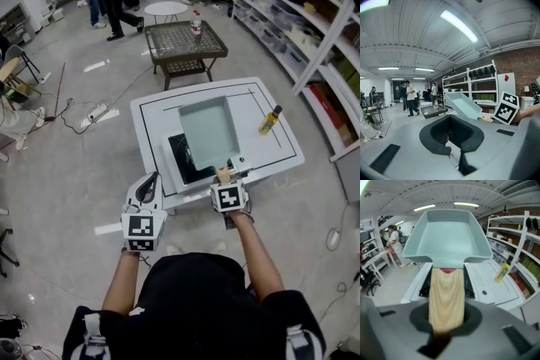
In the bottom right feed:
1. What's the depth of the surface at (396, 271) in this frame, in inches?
It's 61 inches away.
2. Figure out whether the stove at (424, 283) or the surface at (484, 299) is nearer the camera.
the surface at (484, 299)
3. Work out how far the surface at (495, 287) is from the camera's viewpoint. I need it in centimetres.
About 31 centimetres from the camera.
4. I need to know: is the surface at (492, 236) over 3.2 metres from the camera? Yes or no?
no
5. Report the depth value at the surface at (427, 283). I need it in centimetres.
Maybe 22 centimetres.
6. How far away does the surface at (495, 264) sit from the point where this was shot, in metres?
The surface at (495, 264) sits about 0.54 metres away.
